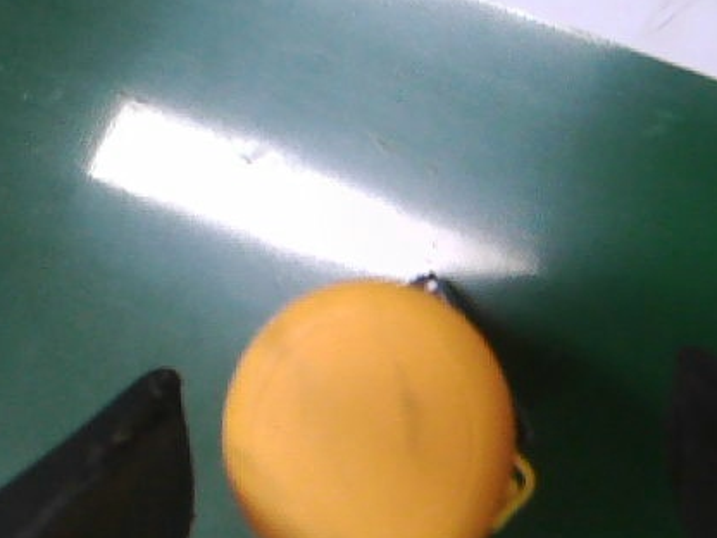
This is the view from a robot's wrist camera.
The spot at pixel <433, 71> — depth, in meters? 0.185 meters
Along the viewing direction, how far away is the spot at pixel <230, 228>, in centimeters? 19.2 centimeters
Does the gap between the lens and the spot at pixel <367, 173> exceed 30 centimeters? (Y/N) N
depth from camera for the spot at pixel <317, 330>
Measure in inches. 4.5 inches
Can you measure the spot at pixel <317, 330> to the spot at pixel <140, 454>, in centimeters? 2.7 centimeters
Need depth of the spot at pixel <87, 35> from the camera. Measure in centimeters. 20.0 centimeters
